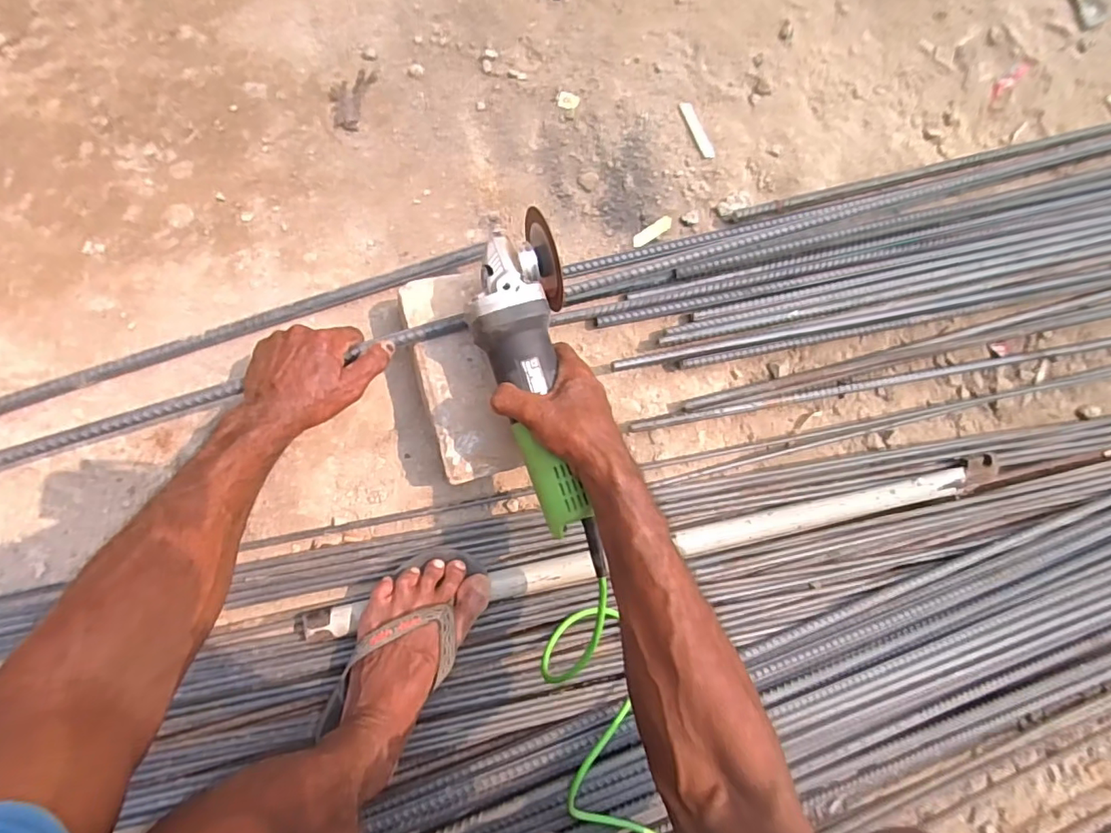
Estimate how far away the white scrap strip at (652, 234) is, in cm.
67.2
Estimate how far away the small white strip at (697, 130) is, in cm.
66.4
